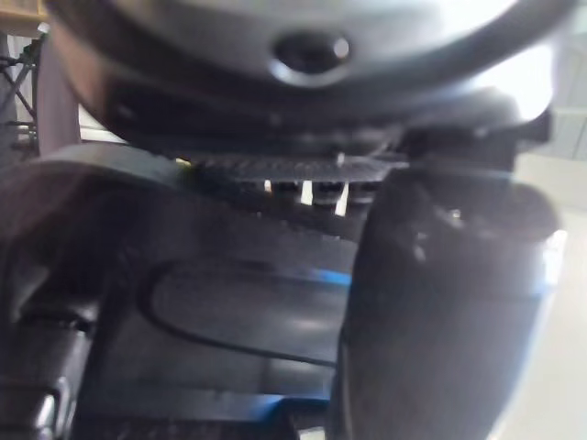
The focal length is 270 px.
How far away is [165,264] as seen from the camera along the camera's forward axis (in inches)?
3.10

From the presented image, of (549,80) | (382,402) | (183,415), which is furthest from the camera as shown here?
(183,415)

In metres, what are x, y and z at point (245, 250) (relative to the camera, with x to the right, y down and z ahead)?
(-0.018, 0.004, 0.080)

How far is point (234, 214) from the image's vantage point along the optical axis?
7.7 centimetres

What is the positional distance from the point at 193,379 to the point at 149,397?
0.015 m

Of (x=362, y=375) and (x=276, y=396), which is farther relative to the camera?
(x=276, y=396)

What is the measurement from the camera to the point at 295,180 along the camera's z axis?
0.214ft

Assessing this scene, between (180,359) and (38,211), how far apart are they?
57 mm

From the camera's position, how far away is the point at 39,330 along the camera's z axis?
0.231 feet

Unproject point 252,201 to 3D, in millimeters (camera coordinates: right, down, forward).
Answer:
(-15, -10, 79)

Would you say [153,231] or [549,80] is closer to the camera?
[549,80]

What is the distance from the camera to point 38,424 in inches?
2.51

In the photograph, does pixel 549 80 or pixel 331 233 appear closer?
pixel 549 80

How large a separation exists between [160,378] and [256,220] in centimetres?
6.0

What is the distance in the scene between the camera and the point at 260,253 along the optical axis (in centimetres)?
8.0

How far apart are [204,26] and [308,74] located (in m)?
0.016

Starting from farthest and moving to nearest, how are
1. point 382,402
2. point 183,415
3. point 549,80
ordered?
point 183,415, point 382,402, point 549,80

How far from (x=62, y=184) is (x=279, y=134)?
6.3 cm

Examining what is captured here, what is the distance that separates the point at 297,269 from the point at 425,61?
2.29 inches

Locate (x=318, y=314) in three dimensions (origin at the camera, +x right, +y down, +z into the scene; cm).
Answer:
(0.4, 2.5, 8.6)

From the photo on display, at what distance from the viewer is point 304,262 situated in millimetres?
81

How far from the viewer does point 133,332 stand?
82 mm

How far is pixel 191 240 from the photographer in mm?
78
